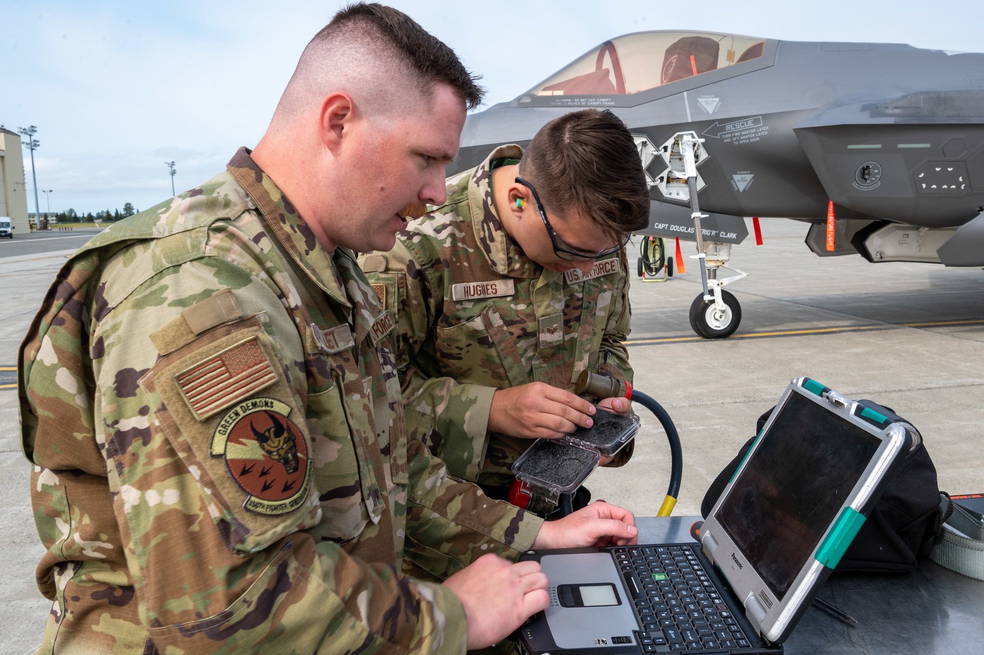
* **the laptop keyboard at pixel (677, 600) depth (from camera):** 1.170 meters
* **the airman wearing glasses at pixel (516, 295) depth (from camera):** 1.723 meters
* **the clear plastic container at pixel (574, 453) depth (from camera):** 1.512 meters
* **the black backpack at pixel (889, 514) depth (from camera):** 1.256 meters
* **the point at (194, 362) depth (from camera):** 0.899 meters
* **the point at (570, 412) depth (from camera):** 1.523 meters
